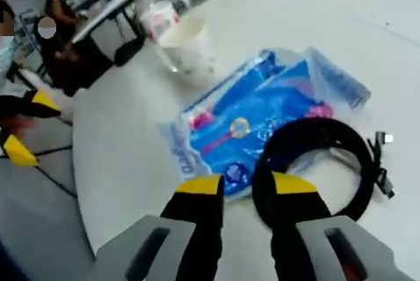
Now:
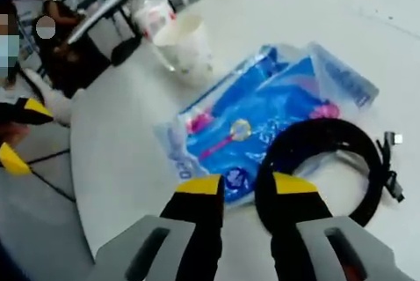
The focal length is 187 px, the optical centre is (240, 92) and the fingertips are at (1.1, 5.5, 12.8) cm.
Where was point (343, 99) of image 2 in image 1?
[336, 100]
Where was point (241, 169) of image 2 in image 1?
[239, 164]
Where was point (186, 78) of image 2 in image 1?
[189, 79]
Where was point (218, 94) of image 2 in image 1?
[219, 95]
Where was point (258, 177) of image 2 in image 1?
[255, 172]
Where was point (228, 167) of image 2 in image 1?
[228, 162]
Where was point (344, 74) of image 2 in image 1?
[339, 77]
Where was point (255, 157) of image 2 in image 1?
[253, 153]
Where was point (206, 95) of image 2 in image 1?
[207, 95]
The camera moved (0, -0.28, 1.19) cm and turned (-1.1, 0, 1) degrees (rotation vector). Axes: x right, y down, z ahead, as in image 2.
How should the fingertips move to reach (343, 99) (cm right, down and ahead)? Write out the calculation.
In image 1: (336, 100)
Lens distortion: too large to triangulate
Depth by eye ≈ 15.0 cm
Right of the camera ≈ 9.3 cm
Down from the camera ≈ 0.6 cm
From the fingertips = (right, down, depth) - fingertips = (9.3, 0.6, 15.0) - (1.1, 5.5, 12.8) = (8.2, -4.9, 2.2) cm
If I closed now, would that point be between the fingertips? no
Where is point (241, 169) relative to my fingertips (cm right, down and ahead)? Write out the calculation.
In image 1: (239, 164)
Lens distortion: small
Corrected for the turn = (239, 164) rotated by (1.1, 0, -1) degrees = (240, 160)
Disparity in y = 160 - 169 = -9 px, too small to triangulate
Depth by eye ≈ 14.3 cm
Right of the camera ≈ 0.1 cm
Down from the camera ≈ 6.3 cm
From the fingertips = (right, down, depth) - fingertips = (0.1, 6.3, 14.3) - (1.1, 5.5, 12.8) = (-1.0, 0.8, 1.5) cm
If I closed now, would that point be between the fingertips? no
